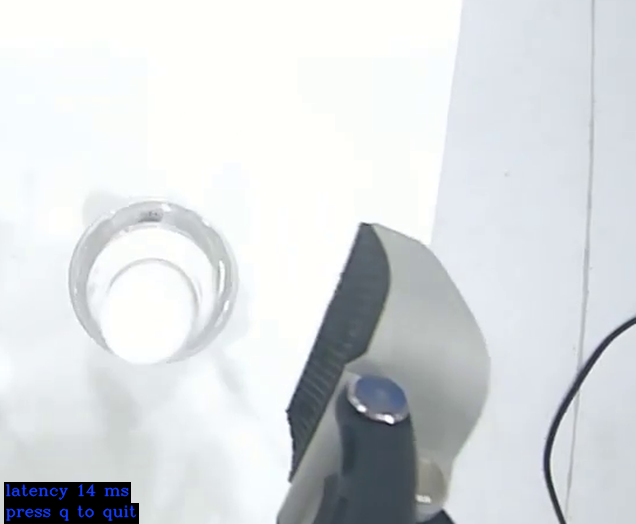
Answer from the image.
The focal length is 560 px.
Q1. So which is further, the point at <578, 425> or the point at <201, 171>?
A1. The point at <578, 425>

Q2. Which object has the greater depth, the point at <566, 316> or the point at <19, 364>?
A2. The point at <566, 316>

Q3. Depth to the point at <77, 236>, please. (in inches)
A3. 8.3 inches

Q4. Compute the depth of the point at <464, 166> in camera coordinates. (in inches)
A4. 35.9 inches

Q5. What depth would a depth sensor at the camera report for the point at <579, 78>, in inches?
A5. 37.0 inches

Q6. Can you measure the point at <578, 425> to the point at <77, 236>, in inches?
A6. 36.7 inches

